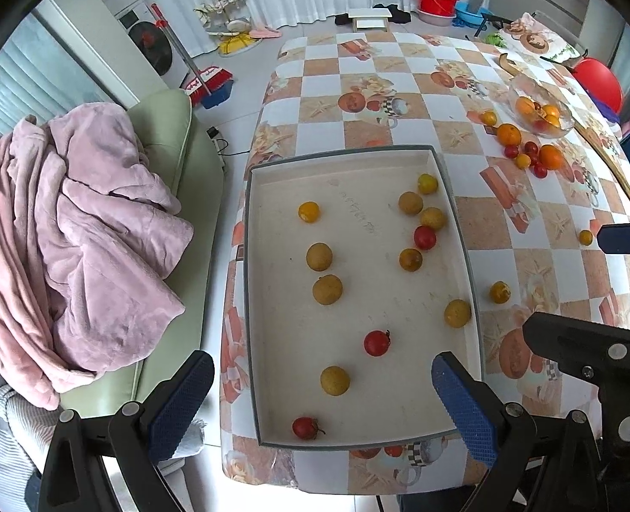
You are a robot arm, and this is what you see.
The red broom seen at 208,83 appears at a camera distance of 1.153 m.
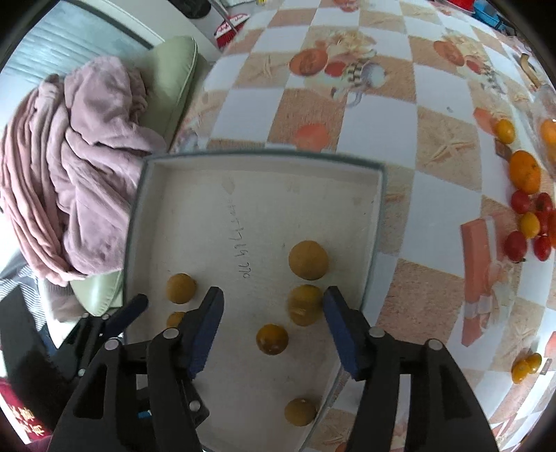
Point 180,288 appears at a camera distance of 0.161 m.
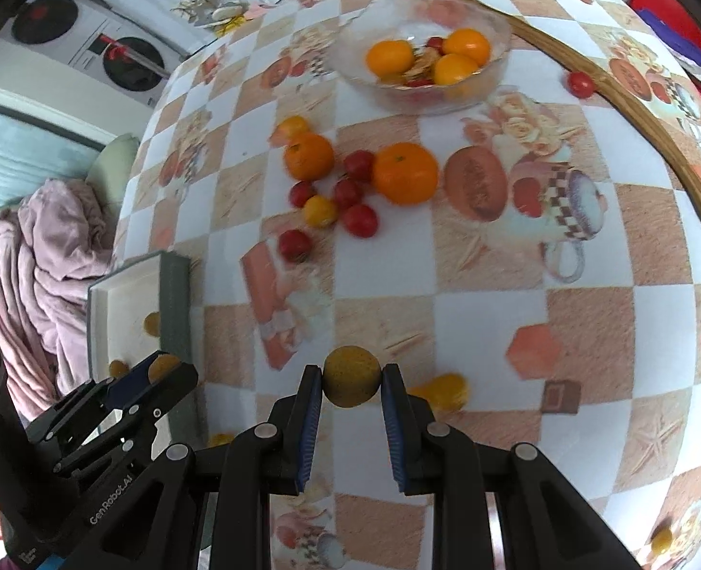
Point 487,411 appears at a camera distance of 0.140 m.
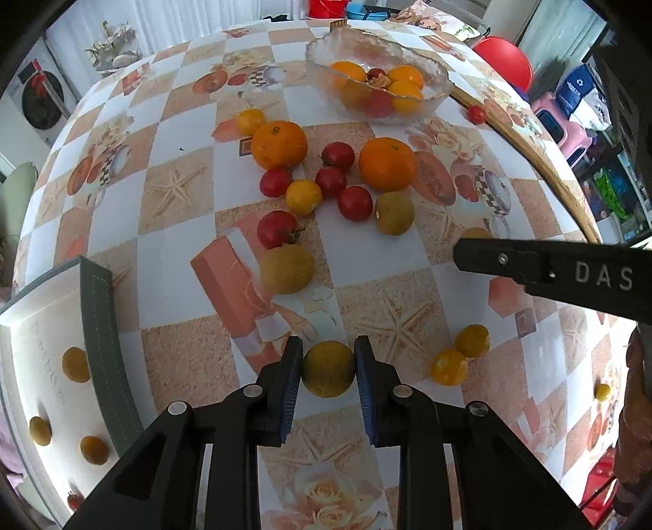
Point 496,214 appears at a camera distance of 0.169 m.
